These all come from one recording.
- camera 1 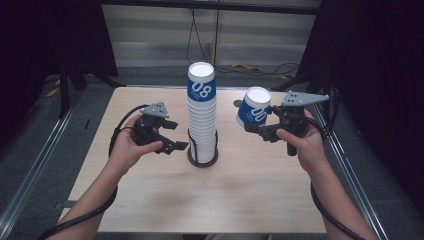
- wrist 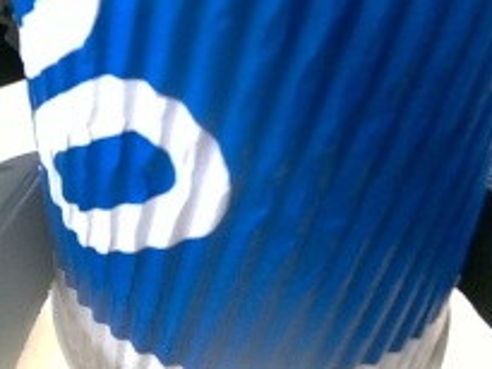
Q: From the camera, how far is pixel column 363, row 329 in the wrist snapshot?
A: 68 mm
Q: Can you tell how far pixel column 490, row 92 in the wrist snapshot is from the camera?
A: 57 mm
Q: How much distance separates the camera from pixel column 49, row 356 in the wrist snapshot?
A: 342 mm
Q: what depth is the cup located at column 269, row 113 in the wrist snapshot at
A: 50 mm
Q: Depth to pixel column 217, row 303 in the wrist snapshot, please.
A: 62 mm
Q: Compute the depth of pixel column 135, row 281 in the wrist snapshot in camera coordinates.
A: 63 mm
